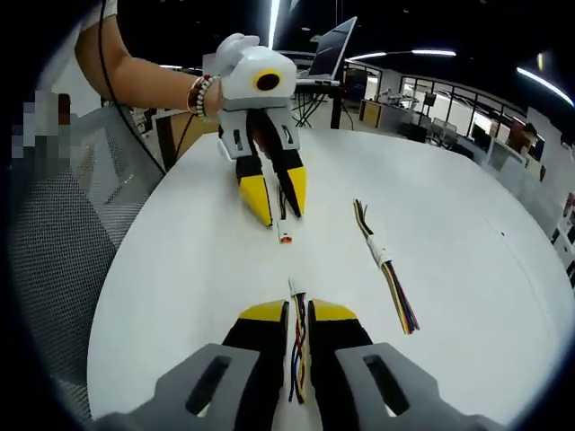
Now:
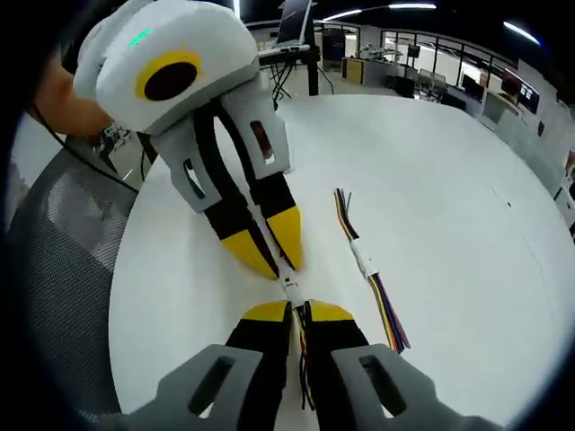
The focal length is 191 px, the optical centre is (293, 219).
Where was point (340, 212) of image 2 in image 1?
[358, 216]
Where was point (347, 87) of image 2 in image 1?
[363, 128]
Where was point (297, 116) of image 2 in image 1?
[320, 142]
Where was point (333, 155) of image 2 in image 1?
[352, 176]
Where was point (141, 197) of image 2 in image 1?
[170, 175]
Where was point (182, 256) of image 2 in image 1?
[208, 229]
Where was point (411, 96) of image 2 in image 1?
[423, 142]
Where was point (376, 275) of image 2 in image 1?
[389, 262]
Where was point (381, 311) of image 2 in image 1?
[393, 292]
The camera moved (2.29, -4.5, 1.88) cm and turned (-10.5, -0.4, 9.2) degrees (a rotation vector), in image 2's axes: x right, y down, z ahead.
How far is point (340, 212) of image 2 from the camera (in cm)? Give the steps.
Same point in image 1: (358, 216)
Lens distortion: small
Without the rotation = (358, 216) rotated by (10.5, 0.4, -9.2) degrees = (357, 170)
Parallax in y = 170 − 212 = -42 px
Pixels from centre = 170 − 219 = -49 px
Depth = (focal length × move down − pixels from centre × move ahead) ÷ parallax = (191 × (-4.5) − (-49) × 1.88) ÷ (-42) = (-859.5 − (-92.12)) ÷ (-42) = -767.38 ÷ (-42) = 18.3 cm
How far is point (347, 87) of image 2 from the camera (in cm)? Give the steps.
Same point in image 1: (363, 128)
Lens distortion: too large to triangulate
Depth by eye ≈ 288.3 cm
